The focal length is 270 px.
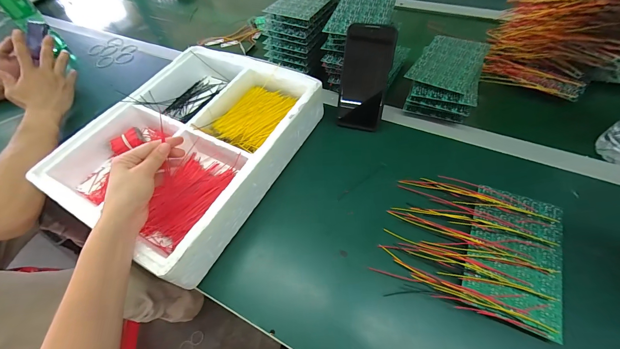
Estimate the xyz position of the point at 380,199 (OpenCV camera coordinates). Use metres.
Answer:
(0.108, 0.038, 0.416)

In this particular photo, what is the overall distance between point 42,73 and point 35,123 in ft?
0.450

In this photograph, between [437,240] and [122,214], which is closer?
[122,214]

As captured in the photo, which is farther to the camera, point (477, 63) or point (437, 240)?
point (477, 63)

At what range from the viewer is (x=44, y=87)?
56.8 cm

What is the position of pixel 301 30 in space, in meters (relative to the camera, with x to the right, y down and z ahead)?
(-0.016, -0.278, 0.527)

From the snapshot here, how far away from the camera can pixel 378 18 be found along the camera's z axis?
48.2 centimetres

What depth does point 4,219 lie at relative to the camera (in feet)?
1.441

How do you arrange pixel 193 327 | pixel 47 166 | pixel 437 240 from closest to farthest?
pixel 437 240, pixel 47 166, pixel 193 327

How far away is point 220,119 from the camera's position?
0.491 meters

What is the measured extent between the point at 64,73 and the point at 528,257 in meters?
0.918

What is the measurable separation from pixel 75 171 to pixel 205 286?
0.306 meters

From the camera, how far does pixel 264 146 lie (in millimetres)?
409

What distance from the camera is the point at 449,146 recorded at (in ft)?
1.561

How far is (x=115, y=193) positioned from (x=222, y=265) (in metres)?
0.169

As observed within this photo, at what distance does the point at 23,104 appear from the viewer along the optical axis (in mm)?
558

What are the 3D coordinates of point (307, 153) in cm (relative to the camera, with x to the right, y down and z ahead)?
(-0.5, -3.8, 48.9)

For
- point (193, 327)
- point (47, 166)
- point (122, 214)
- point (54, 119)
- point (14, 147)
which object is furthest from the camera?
point (193, 327)

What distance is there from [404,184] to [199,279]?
333 millimetres

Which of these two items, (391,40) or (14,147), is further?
(14,147)

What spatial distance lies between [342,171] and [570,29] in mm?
449

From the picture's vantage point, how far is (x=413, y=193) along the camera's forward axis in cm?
41.9

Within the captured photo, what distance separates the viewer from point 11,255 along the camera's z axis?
2.569 ft
